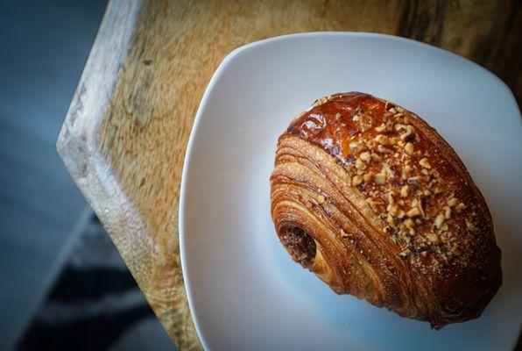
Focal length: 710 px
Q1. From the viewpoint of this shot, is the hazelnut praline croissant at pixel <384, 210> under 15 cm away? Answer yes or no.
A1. no

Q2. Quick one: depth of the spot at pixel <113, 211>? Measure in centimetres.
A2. 38.6

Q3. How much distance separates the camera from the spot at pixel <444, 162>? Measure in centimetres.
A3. 32.3

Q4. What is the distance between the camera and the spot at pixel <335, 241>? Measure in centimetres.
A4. 32.3

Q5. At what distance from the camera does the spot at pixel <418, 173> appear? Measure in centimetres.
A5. 31.6

